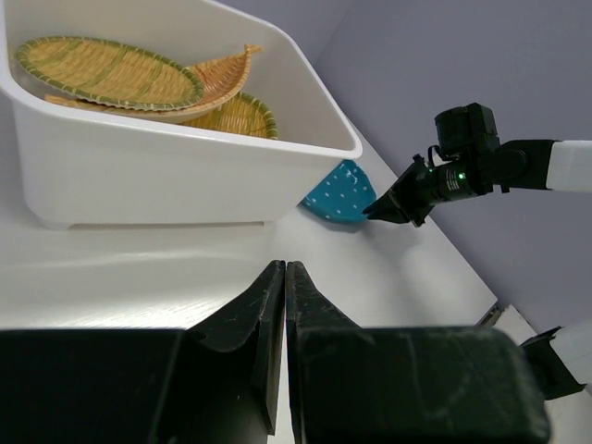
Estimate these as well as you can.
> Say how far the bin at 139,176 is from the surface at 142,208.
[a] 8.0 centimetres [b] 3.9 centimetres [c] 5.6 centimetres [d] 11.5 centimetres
[c] 5.6 centimetres
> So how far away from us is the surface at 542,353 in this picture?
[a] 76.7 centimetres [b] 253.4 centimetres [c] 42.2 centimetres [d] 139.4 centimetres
[c] 42.2 centimetres
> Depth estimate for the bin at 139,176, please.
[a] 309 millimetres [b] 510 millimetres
[a] 309 millimetres
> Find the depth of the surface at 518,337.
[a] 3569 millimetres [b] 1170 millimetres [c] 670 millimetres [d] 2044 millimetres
[c] 670 millimetres
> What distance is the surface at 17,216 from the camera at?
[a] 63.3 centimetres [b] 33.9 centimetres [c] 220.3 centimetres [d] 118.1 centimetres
[b] 33.9 centimetres
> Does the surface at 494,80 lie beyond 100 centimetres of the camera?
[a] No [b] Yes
[a] No
